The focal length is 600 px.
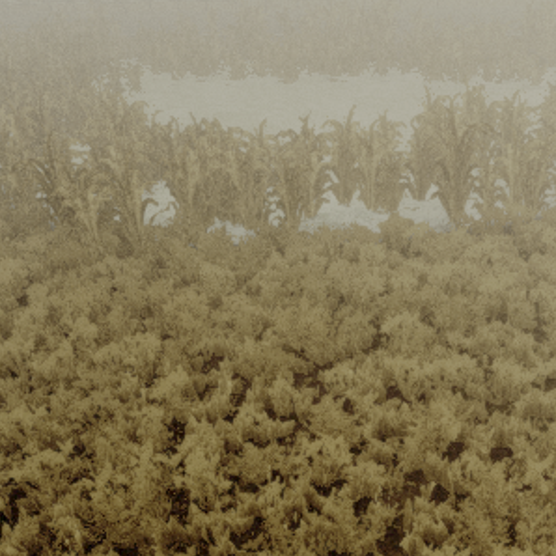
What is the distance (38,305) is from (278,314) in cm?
376

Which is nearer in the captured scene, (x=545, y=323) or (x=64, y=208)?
(x=545, y=323)

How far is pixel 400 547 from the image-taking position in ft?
17.7

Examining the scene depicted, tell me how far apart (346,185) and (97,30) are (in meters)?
19.6

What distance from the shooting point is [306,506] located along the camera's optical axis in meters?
5.95

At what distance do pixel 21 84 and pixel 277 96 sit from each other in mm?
8693

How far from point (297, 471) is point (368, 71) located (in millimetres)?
21382

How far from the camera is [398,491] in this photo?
5.99 metres

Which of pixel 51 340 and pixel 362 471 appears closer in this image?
pixel 362 471

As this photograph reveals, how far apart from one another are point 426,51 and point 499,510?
19832 mm

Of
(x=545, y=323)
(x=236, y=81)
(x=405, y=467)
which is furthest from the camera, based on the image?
(x=236, y=81)

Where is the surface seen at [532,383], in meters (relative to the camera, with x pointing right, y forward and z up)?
(3.24, 7.26, -1.35)

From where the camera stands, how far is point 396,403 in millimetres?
6787

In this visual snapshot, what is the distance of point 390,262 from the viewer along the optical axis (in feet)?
32.8

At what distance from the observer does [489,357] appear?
25.6ft

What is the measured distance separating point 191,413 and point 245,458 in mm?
1254

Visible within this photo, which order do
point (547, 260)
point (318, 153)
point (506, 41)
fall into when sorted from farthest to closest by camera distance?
1. point (506, 41)
2. point (318, 153)
3. point (547, 260)

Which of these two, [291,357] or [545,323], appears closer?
[291,357]

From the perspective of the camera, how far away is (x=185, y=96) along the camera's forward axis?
977 inches

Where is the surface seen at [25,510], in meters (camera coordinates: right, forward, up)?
(-2.58, 6.01, -2.40)

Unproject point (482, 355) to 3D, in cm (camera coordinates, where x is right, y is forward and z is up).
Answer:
(273, 772, -105)
